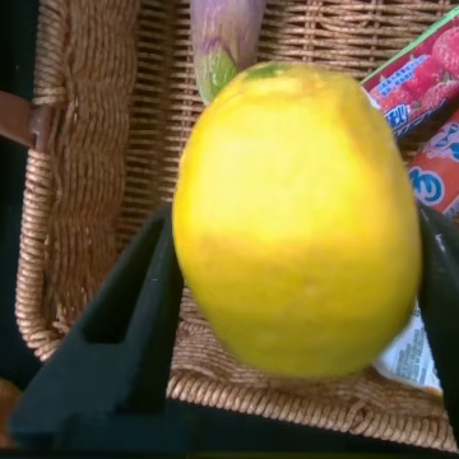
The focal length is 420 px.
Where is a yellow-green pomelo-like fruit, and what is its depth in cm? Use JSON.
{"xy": [295, 218], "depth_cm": 8.8}
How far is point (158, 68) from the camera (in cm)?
21.2
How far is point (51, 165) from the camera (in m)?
0.16
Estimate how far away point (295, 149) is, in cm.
8.8
